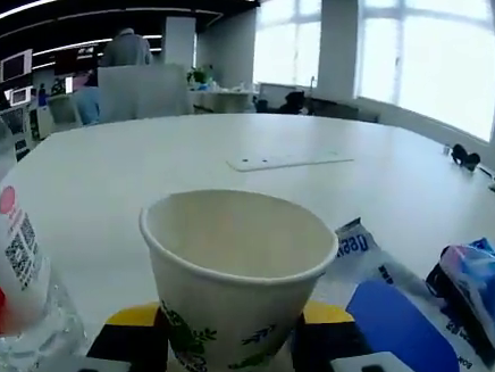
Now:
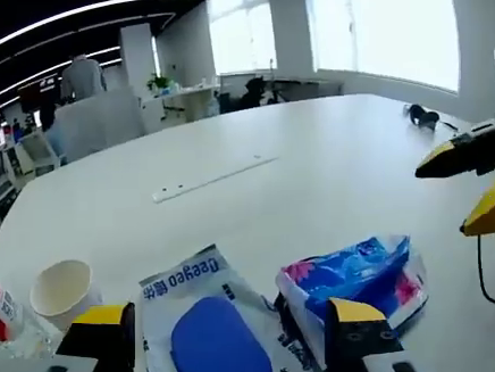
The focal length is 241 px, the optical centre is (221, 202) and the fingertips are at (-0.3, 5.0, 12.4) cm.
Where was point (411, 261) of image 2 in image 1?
out of view
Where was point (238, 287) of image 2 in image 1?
[397, 270]
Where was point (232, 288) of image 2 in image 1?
[389, 271]
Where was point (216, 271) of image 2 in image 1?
[366, 250]
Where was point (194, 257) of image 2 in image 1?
[343, 229]
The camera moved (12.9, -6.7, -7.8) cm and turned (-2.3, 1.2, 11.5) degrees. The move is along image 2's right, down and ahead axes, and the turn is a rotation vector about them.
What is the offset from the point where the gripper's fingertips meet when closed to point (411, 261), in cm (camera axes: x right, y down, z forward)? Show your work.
Same point in image 1: out of view, so can't triangulate
Depth by eye ~ 17.5 cm
Right of the camera ~ 18.6 cm
Down from the camera ~ 5.7 cm
Offset = (right, down, depth) - fingertips = (18.6, 5.7, 17.5) - (-0.3, 5.0, 12.4) = (18.9, 0.7, 5.1) cm
Would the fingertips close on that exact spot? no
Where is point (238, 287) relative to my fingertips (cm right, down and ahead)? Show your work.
Same point in image 1: (397, 270)
Lens distortion: too large to triangulate
Depth by eye ~ 23.6 cm
Right of the camera ~ 1.8 cm
Down from the camera ~ 8.7 cm
Offset = (right, down, depth) - fingertips = (1.8, 8.7, 23.6) - (-0.3, 5.0, 12.4) = (2.1, 3.7, 11.2) cm
Would the fingertips close on that exact spot? no
